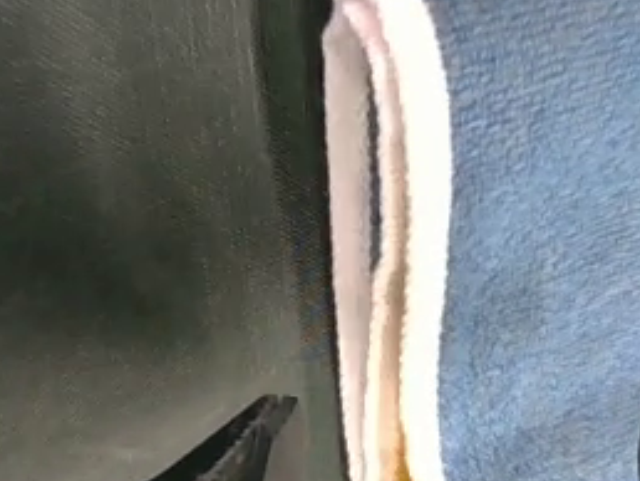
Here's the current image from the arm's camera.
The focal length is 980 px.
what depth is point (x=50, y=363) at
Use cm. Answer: The camera is 14.6 centimetres from point (x=50, y=363).
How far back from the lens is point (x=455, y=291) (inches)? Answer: Around 5.8 inches.
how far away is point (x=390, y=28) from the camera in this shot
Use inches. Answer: Maybe 5.0 inches.
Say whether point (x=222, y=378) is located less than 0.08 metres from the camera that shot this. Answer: no
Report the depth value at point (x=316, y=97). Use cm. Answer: It's 15.0 centimetres away.
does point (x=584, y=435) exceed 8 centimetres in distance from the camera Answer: yes
